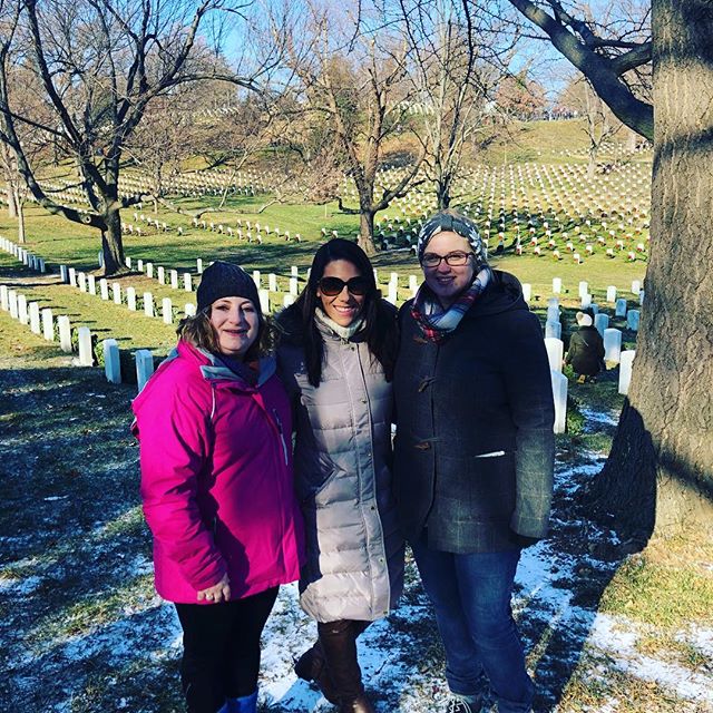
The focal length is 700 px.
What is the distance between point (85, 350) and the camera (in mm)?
9523

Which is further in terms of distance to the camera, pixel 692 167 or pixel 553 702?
pixel 692 167

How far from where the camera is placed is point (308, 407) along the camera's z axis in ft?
8.25

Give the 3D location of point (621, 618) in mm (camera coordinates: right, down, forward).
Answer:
(1335, 1324, 3520)

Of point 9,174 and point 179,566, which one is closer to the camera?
point 179,566

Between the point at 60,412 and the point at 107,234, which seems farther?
the point at 107,234

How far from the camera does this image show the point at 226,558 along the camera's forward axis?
229 cm

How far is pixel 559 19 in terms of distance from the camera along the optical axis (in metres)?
5.38

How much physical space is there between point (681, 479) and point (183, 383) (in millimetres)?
3131

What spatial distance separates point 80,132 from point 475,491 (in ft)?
60.8

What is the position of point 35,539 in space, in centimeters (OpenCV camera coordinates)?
(-211, 120, 457)

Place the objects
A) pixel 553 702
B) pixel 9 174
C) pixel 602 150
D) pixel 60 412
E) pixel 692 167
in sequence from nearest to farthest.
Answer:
pixel 553 702, pixel 692 167, pixel 60 412, pixel 9 174, pixel 602 150

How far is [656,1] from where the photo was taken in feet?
13.3

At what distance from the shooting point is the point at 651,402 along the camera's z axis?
13.7ft

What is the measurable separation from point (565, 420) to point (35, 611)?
4.71m

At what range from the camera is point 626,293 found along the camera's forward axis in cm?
1588

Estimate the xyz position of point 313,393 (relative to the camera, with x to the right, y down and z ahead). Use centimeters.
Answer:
(-15, 13, 250)

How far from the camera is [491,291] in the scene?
2.40 meters

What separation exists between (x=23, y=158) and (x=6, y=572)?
51.0 ft

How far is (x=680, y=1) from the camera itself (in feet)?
12.9

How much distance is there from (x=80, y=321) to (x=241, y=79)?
21.4 ft

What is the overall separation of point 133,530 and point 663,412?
345 cm

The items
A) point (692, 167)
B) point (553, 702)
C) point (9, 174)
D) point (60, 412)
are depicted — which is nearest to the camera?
point (553, 702)
